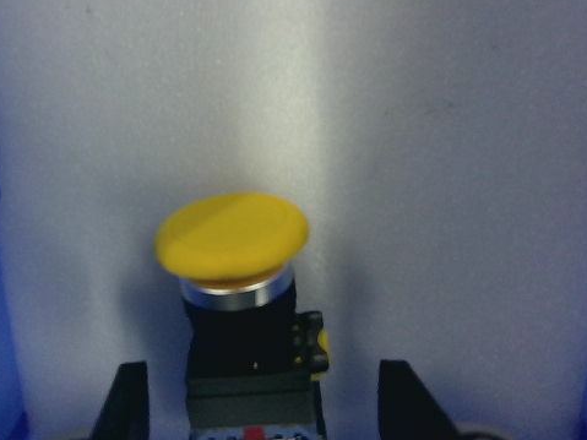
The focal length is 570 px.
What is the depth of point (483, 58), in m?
0.150
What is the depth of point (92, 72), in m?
0.162
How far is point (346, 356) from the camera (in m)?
0.186
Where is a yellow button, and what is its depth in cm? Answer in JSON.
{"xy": [233, 234], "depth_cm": 15.5}
